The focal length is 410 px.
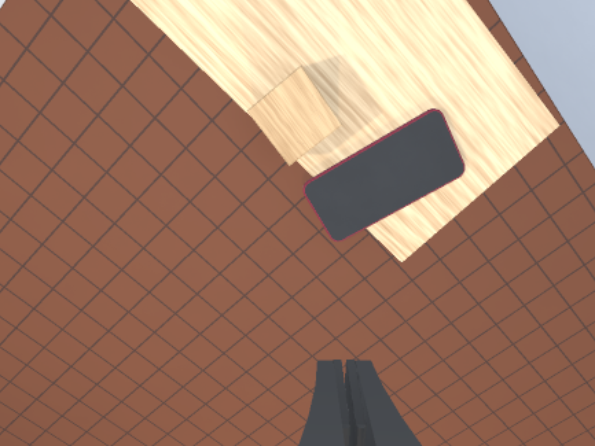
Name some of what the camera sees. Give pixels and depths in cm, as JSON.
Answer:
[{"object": "phone", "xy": [385, 176], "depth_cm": 42.5}, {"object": "block", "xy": [294, 115], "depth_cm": 36.1}]

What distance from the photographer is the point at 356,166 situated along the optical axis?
423mm

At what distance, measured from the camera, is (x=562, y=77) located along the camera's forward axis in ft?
3.512

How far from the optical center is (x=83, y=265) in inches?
18.69

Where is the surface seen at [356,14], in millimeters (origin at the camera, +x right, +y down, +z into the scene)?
(53, -185, 389)

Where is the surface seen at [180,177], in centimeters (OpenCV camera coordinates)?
(-12.1, -4.5, 44.0)

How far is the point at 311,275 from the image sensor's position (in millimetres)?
471

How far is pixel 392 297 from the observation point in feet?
1.568

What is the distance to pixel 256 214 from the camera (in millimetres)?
451

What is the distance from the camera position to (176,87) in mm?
413

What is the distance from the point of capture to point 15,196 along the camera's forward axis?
17.77 inches
